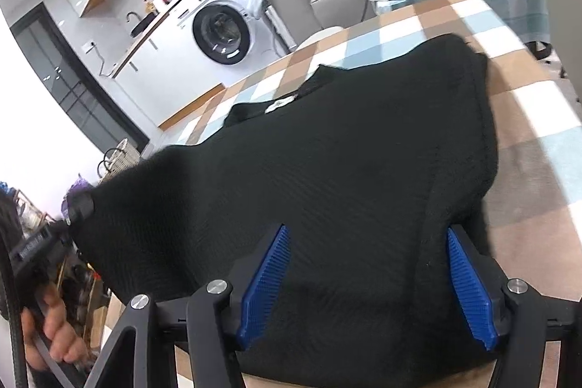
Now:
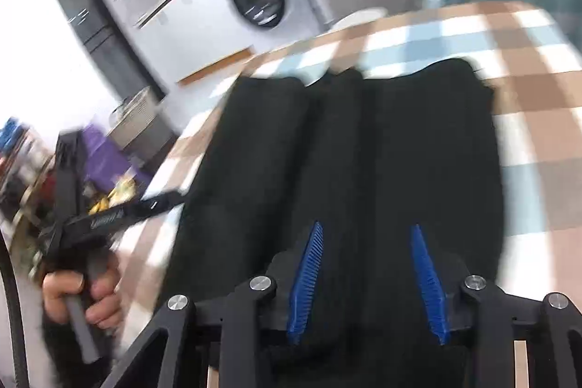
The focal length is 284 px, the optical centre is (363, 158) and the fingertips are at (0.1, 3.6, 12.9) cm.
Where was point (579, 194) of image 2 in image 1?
[529, 181]
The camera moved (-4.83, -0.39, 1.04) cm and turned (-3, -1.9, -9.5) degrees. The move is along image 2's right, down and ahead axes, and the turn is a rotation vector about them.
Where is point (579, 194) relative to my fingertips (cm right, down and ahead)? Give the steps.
Same point in image 1: (529, 181)
Lens distortion: too large to triangulate
Depth by eye ≈ 16.8 cm
Right of the camera ≈ 16.3 cm
Down from the camera ≈ 2.7 cm
Offset = (right, down, depth) - fingertips = (16.3, 2.7, 16.8) - (0.1, 3.6, 12.9) = (16.2, -0.9, 3.9) cm
Between the fingers? no
